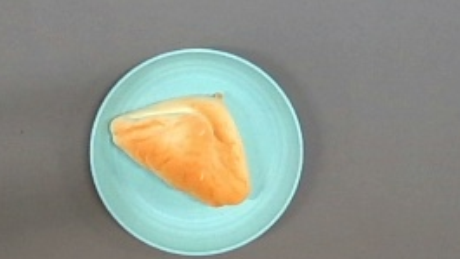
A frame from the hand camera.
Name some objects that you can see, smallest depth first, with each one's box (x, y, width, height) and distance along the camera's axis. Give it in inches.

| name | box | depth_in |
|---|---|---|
| triangular bread slice | [111, 94, 141, 113] | 23.7 |
| light green plate | [90, 49, 214, 207] | 25.4 |

